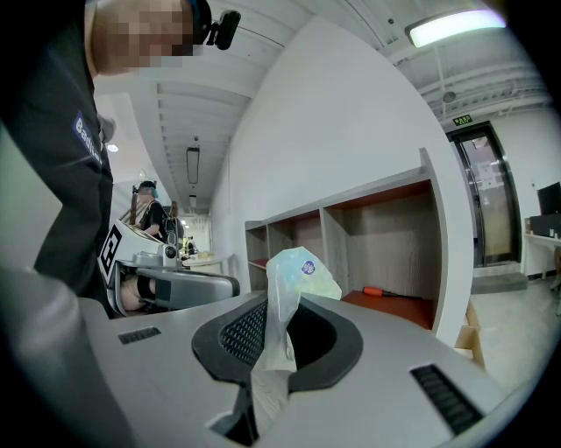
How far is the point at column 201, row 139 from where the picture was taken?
1.780 meters, roughly.
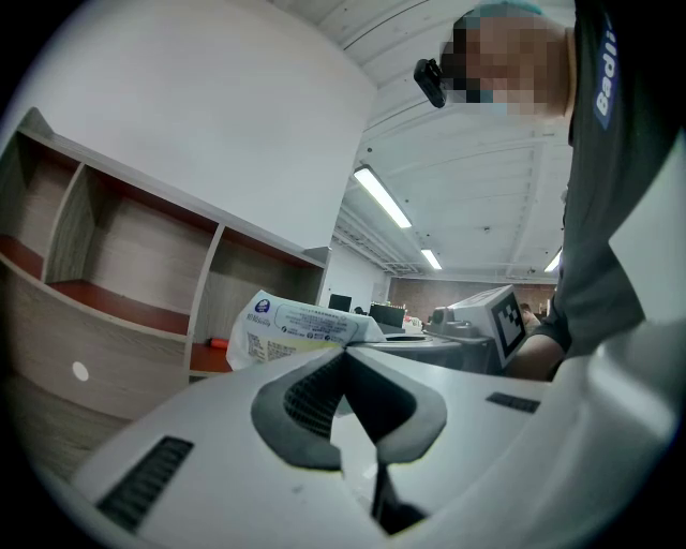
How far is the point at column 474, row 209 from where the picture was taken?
2.071 meters, roughly.
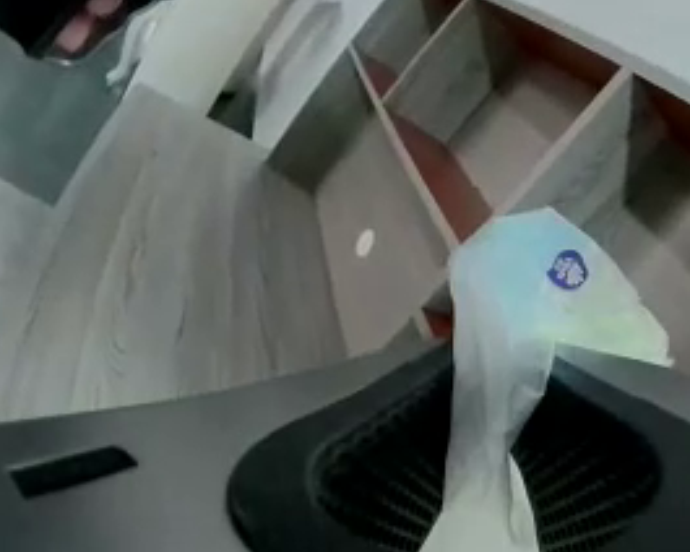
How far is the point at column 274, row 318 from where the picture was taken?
0.659 meters, roughly.
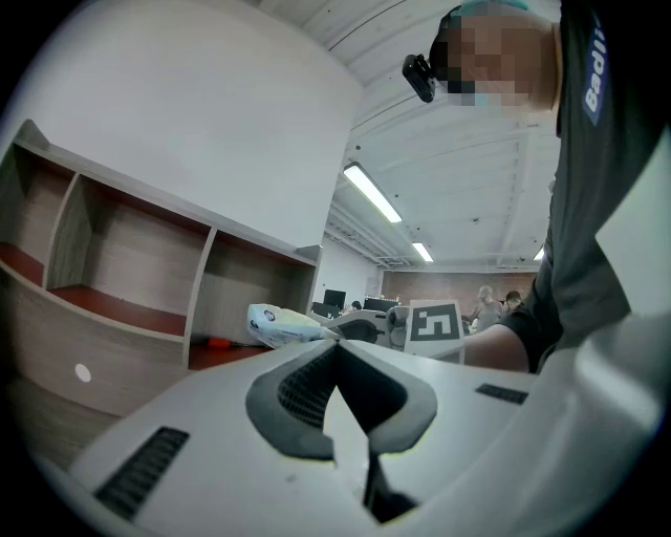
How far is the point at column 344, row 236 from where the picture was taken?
4.275 meters, roughly.
